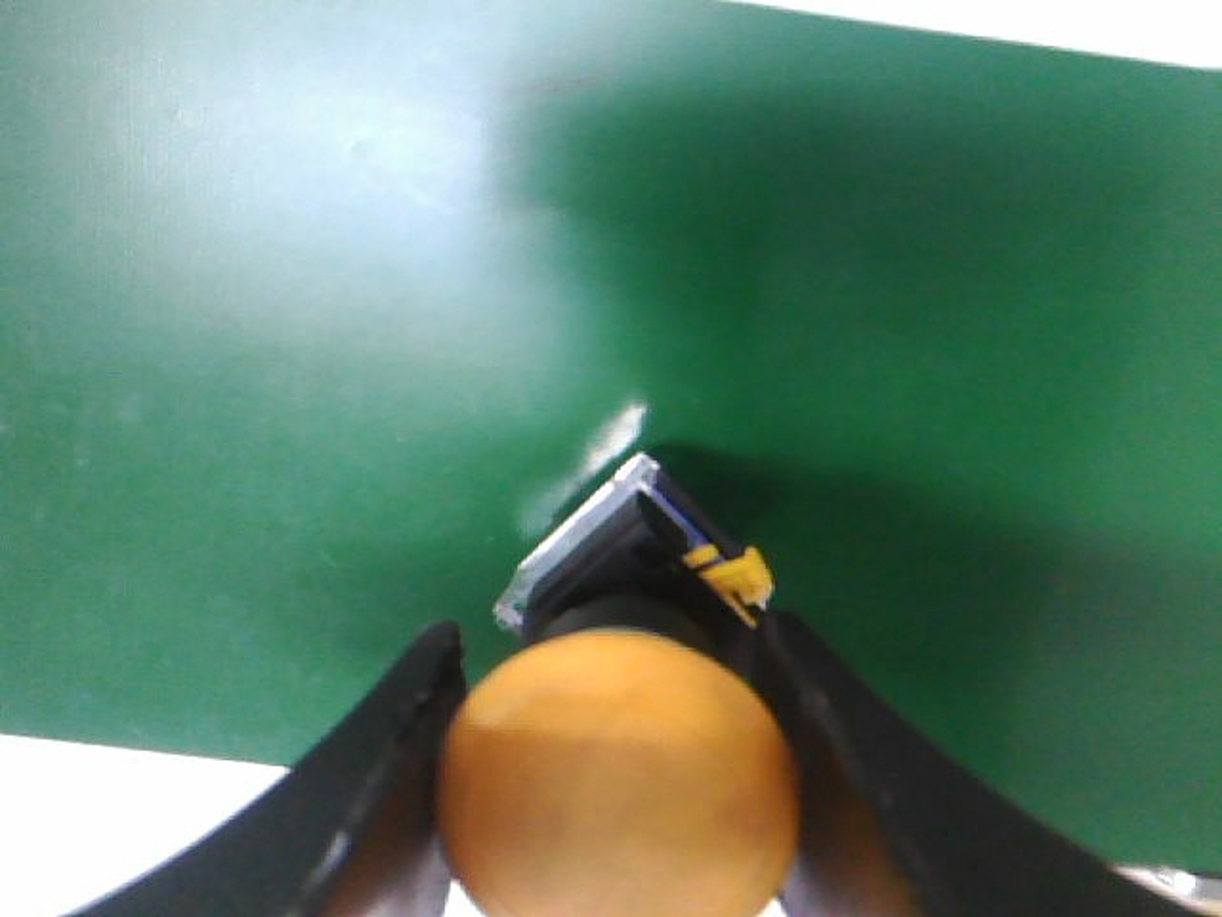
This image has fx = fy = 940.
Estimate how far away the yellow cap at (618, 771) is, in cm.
9.1
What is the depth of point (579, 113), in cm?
15.4
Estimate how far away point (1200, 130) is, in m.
0.154
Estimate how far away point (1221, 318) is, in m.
0.162
